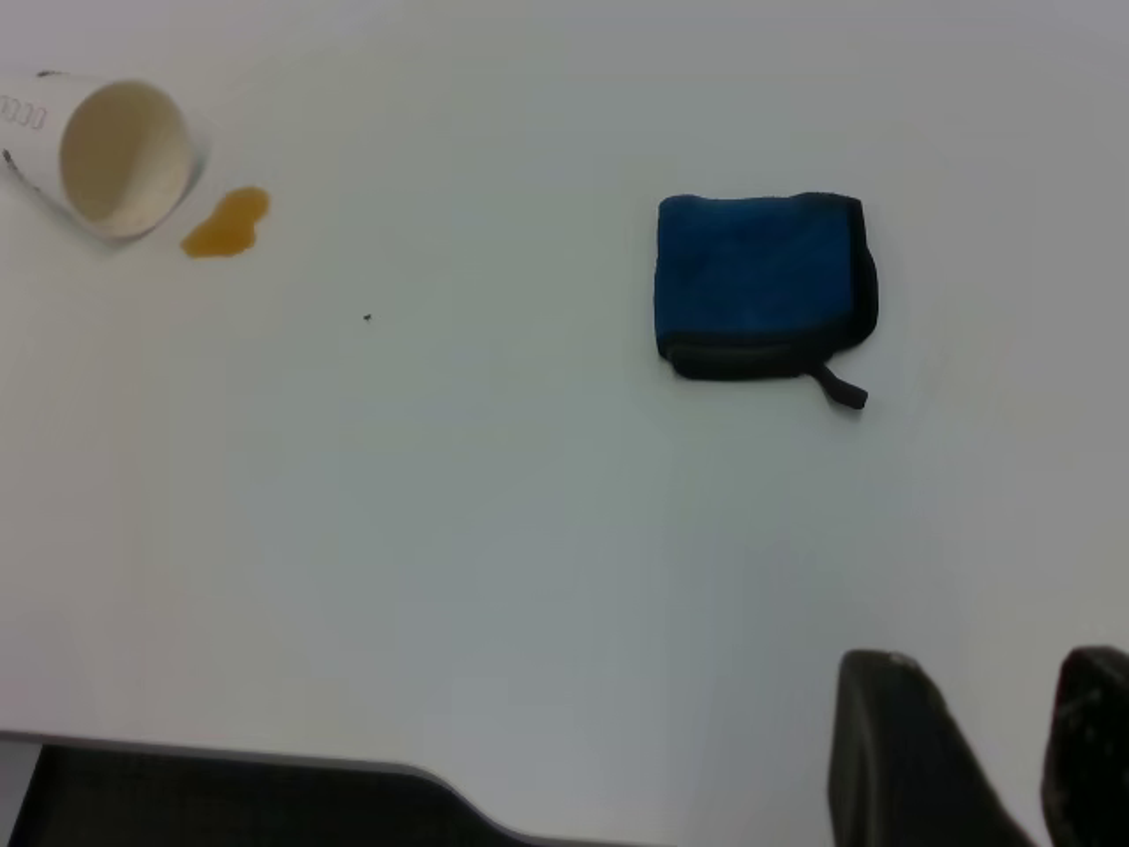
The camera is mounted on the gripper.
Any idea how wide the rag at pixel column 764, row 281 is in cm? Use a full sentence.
The real-world width of the rag at pixel column 764, row 281 is close to 11.6 cm.
